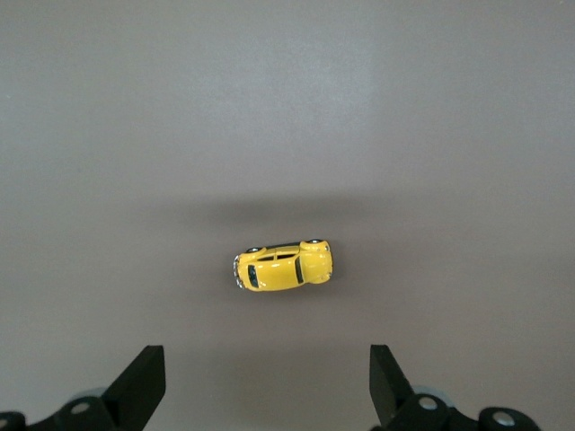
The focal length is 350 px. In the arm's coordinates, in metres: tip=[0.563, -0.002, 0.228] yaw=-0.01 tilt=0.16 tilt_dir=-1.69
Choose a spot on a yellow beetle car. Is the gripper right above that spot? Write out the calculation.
Yellow beetle car: pixel (280, 267)
Where the gripper would land: (284, 223)
Offset right in the picture ≈ -0.005 m
Offset up in the picture ≈ -0.038 m
Picture right, in the arm's axes = (cos(yaw), sin(yaw)) = (cos(-0.01), sin(-0.01)) = (1.000, -0.010)
Picture up, in the arm's axes = (-sin(yaw), cos(yaw)) = (0.010, 1.000)
Move = offset right × picture right + offset up × picture up = -0.005 × (1.000, -0.010) + (-0.038) × (0.010, 1.000) = (-0.005, -0.038) m
Target = tip + move = (0.563, -0.002) + (-0.005, -0.038) = (0.558, -0.040) m
Length of the move = √((-0.005)² + (-0.038)²) = 0.038 m
Lined up (within 0.02 m)? 0.038 ≥ 0.02, so no
